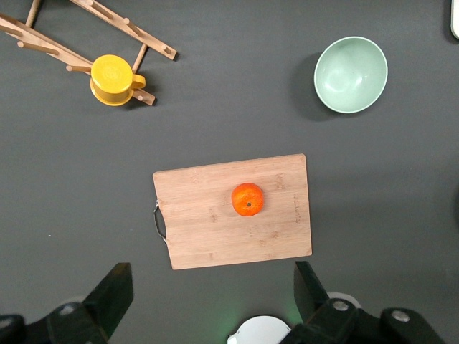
Robot self-check: advance 21 in in gripper direction; still short of the orange? Reply YES or NO. -> NO
Lateral offset direction of the orange relative to the TCP: left or right? -> Right
